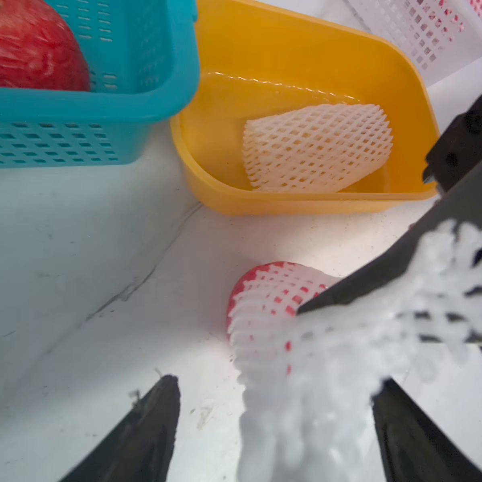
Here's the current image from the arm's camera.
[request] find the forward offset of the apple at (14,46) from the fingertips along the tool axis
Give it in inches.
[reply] Roughly 4.8 in.
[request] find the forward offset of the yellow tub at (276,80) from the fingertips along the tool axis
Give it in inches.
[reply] Roughly 10.3 in.
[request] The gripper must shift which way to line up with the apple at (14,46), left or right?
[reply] Confirmed: left.
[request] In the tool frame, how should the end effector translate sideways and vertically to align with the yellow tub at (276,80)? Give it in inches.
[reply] Shift 0.1 in left and 3.8 in up.
